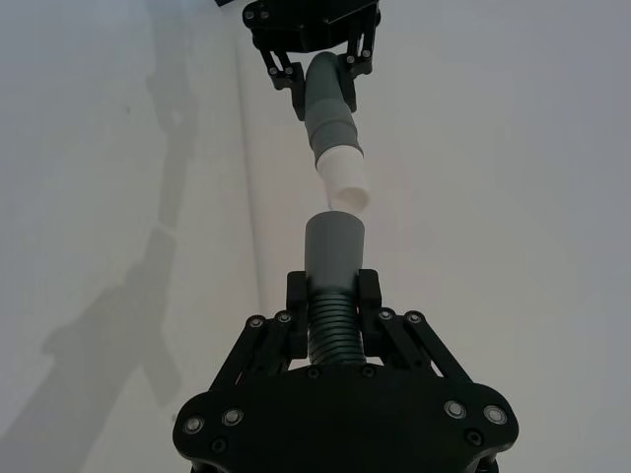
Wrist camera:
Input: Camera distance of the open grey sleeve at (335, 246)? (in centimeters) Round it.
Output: Around 17cm.
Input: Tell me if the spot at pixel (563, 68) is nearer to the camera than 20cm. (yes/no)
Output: No
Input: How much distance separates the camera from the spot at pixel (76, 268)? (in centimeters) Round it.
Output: Roughly 23cm from the viewpoint.
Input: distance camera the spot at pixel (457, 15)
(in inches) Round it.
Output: The spot at pixel (457, 15) sits about 20in away.
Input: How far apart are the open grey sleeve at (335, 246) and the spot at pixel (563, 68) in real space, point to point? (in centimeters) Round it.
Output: I get 47cm.
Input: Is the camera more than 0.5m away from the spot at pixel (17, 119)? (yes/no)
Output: No
